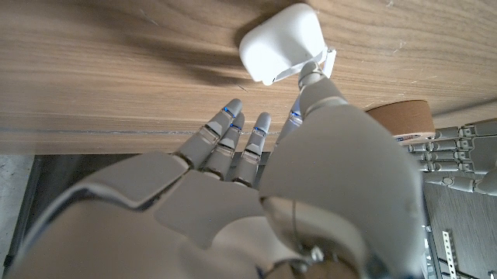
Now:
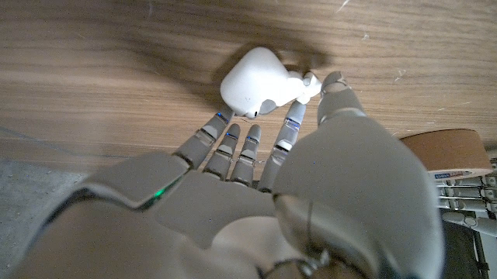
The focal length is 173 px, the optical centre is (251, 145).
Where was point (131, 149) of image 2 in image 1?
[93, 121]
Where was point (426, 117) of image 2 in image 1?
[400, 89]
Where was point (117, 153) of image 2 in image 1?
[71, 127]
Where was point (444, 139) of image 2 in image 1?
[407, 108]
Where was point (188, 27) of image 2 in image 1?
out of view
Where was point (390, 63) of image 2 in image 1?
[397, 34]
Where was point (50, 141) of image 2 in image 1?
out of view
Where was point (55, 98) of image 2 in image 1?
out of view
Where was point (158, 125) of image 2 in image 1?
[137, 92]
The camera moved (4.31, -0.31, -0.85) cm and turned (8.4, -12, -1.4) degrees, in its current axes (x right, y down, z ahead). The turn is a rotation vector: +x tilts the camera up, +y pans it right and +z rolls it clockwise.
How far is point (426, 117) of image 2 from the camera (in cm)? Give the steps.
Match in image 1: (400, 89)
Lens distortion: small
Without the rotation = (400, 89) rotated by (-8.4, 12, 1.4) degrees = (471, 111)
Parallax in x = 471 − 426 = 45 px
Pixels from centre = 471 − 251 = 220 px
Depth = (focal length × move right − pixels from centre × move ahead) ÷ parallax = (173 × 4.31 − 220 × (-0.85)) ÷ 45 = (745.63 − (-187)) ÷ 45 = 932.63 ÷ 45 = 20.7 cm
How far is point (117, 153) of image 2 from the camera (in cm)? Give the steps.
Match in image 1: (71, 127)
Lens distortion: small
Without the rotation = (71, 127) rotated by (-8.4, 12, 1.4) degrees = (134, 150)
Parallax in x = 134 − 117 = 17 px
Pixels from centre = 134 − 251 = -117 px
Depth = (focal length × move right − pixels from centre × move ahead) ÷ parallax = (173 × 4.31 − (-117) × (-0.85)) ÷ 17 = (745.63 − 99.45) ÷ 17 = 646.18 ÷ 17 = 38.0 cm
